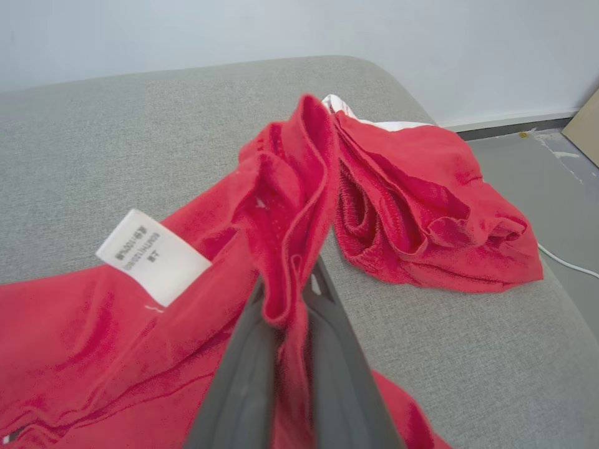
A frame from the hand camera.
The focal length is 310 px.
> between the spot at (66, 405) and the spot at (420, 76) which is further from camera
the spot at (420, 76)
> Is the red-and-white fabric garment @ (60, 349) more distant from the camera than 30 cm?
no
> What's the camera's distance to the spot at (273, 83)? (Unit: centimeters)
36.5 cm
